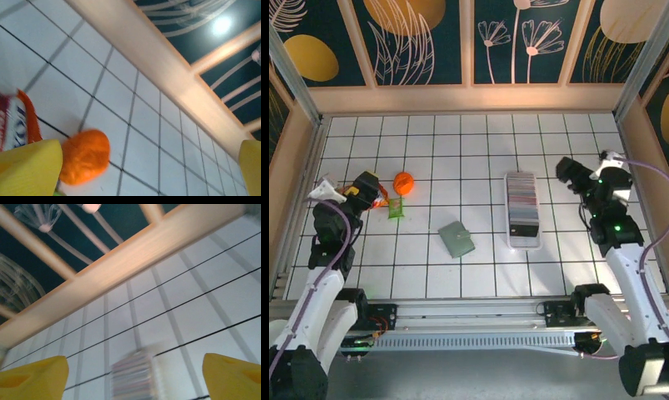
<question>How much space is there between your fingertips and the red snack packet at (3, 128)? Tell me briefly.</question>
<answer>The gap is 0.182 m.</answer>
